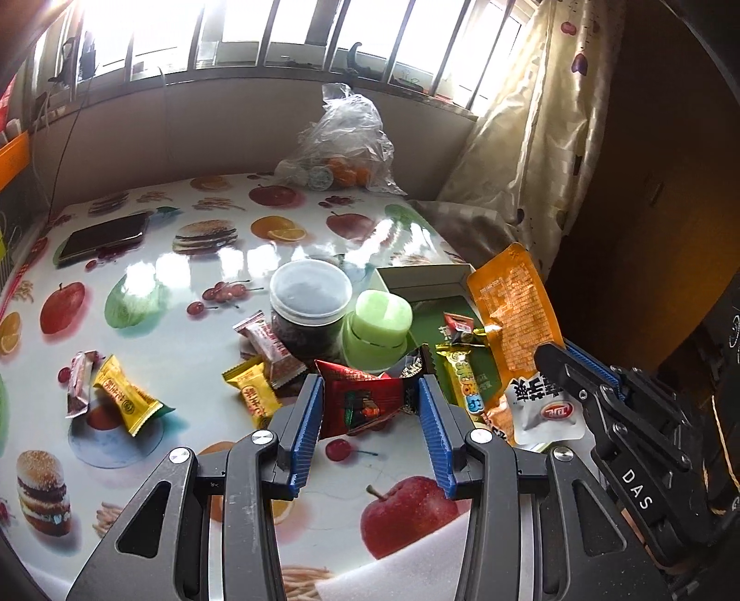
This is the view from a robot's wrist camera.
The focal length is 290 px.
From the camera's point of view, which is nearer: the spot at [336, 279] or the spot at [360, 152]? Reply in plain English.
The spot at [336, 279] sits closer.
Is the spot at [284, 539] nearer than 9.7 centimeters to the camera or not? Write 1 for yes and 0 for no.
0
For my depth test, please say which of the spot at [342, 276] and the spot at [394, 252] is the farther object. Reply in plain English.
The spot at [394, 252], by depth.
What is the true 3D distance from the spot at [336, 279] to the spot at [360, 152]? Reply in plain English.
roughly 31.3 centimeters
